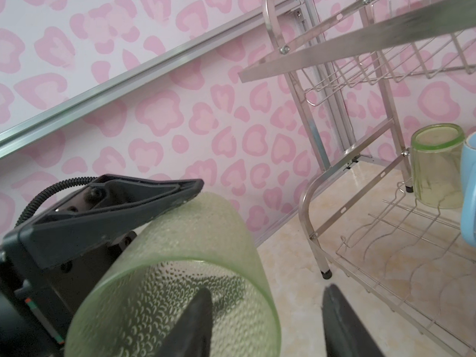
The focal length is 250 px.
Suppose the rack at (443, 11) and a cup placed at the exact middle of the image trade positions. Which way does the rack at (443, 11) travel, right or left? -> Left.
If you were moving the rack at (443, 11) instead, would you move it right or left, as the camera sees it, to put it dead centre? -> Left.
